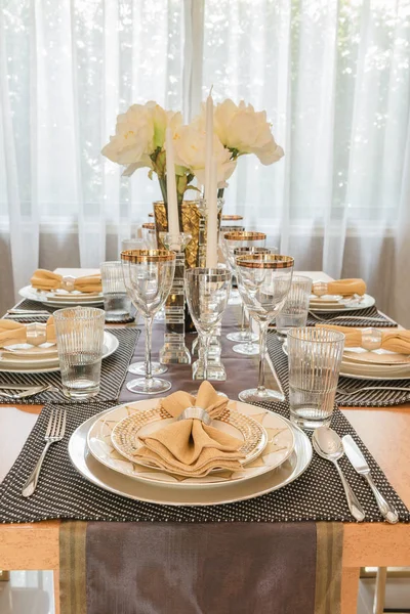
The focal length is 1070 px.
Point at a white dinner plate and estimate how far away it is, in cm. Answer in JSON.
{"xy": [186, 493], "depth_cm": 130.7}
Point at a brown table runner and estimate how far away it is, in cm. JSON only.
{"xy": [182, 373], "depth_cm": 179.3}
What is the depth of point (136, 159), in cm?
197.7
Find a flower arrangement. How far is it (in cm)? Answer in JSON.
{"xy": [190, 142], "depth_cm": 191.1}
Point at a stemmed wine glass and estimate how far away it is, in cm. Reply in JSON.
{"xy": [263, 304], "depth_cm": 165.0}
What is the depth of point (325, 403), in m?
1.516
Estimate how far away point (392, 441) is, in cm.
149.8
